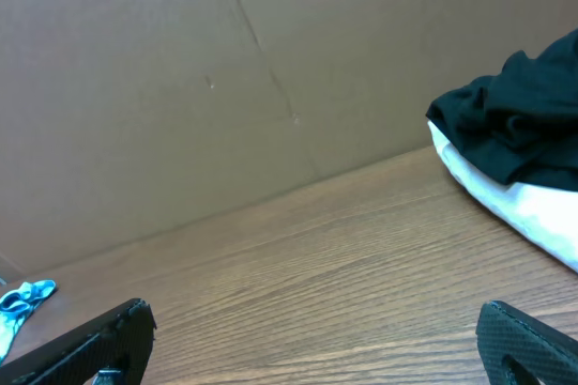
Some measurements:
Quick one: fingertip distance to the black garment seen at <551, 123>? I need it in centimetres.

28.6

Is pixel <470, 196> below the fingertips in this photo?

no

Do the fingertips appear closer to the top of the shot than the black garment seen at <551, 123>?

no

